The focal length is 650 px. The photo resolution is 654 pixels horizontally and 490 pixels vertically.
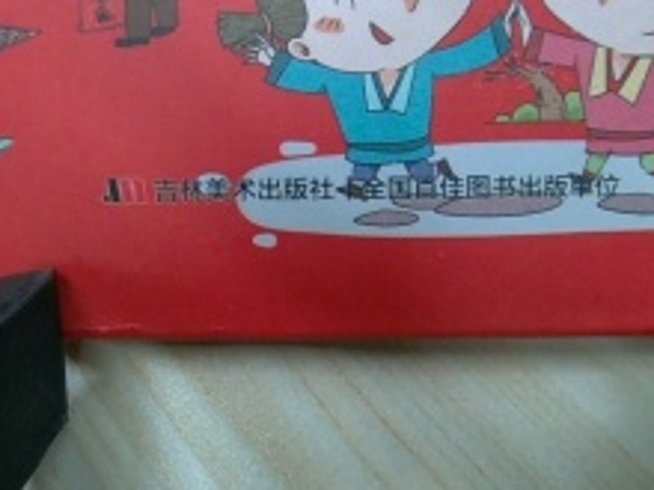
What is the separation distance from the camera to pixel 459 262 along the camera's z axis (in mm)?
85

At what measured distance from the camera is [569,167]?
8.4 cm

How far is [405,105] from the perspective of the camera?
0.274 feet

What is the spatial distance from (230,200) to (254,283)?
0.011 metres

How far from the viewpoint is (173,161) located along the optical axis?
0.085m

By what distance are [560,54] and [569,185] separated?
17 millimetres

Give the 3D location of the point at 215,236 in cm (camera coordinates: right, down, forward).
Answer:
(-1.5, -0.1, 8.6)

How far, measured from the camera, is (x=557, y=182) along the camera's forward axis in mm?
84

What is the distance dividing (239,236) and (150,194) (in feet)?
0.043

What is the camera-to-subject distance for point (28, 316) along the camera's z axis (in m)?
0.075

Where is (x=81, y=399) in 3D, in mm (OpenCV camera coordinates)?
(-36, 22, 93)

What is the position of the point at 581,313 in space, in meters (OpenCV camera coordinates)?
(0.033, 0.009, 0.085)

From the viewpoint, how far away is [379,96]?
3.29 inches

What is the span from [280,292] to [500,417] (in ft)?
0.125

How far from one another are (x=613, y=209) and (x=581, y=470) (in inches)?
1.48

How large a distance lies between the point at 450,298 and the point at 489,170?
0.017 meters

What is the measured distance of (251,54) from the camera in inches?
3.29

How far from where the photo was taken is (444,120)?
8.4cm
